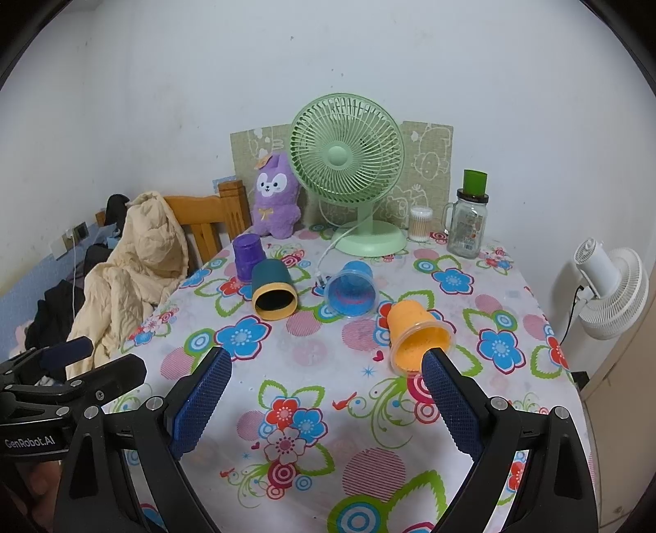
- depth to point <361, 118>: 35.3cm
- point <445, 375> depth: 8.9cm
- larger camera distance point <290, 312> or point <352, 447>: point <290, 312>
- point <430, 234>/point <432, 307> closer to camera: point <432, 307>
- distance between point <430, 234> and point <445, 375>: 58.3cm
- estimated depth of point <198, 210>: 72.0cm
